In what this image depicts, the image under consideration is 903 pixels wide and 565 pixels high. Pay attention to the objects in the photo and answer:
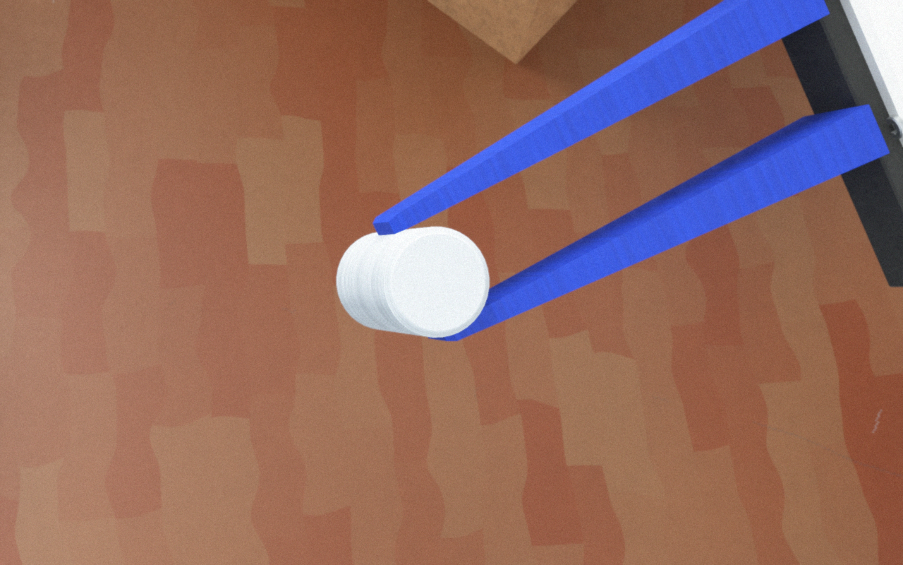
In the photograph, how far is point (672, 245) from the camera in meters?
0.295

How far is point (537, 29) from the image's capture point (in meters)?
0.517

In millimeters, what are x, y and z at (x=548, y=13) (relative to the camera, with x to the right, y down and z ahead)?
(33, -91, 516)

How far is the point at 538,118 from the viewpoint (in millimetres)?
303

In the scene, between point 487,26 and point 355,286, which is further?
point 487,26

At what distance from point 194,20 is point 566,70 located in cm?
12.7

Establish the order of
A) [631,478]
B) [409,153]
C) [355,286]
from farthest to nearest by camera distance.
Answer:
[409,153], [631,478], [355,286]

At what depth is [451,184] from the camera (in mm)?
283

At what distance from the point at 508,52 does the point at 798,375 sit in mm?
145

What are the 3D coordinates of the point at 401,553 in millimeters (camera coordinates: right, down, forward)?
(-14, 78, 440)

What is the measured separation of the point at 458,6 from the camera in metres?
0.521

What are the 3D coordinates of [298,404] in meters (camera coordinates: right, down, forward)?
(-0.046, 0.036, 0.456)

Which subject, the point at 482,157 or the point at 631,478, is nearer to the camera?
the point at 482,157

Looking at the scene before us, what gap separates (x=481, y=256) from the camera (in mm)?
274

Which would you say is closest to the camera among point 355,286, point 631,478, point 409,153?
point 355,286

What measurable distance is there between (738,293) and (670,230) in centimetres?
20.9

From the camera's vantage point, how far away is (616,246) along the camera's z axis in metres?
0.292

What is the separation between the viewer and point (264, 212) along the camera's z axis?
0.483 meters

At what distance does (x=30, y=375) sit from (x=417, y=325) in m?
0.213

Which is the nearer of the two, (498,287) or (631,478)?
(498,287)

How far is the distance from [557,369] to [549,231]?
4.9 cm

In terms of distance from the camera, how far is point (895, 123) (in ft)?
1.009

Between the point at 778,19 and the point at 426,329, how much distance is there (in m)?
0.095
